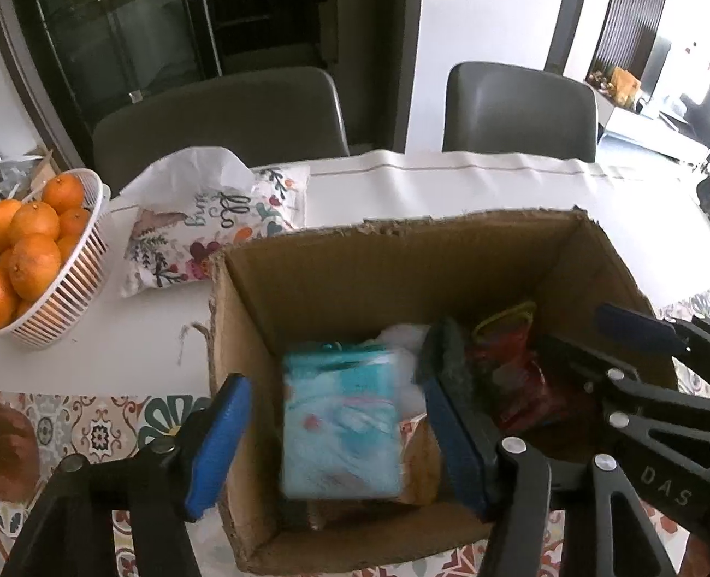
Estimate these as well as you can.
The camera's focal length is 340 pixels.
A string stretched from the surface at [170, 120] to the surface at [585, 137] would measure 73.4 centimetres.
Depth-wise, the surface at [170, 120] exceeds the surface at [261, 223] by 7.0 centimetres.
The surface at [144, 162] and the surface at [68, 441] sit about 37.8 centimetres from each other.
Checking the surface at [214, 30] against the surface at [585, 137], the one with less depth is the surface at [585, 137].
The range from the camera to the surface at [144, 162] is 38.7 centimetres.
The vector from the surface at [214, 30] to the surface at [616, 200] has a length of 133.1 centimetres.
